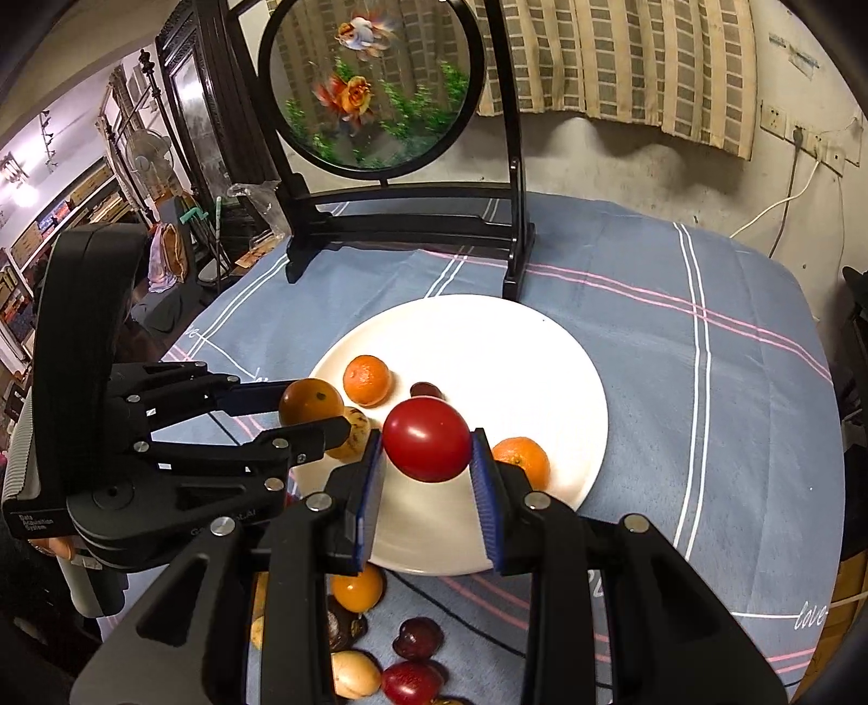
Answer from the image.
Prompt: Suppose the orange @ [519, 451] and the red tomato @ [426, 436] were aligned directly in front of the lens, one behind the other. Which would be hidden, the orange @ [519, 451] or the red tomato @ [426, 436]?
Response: the orange

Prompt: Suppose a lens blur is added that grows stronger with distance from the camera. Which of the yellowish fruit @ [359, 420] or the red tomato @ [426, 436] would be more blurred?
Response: the yellowish fruit

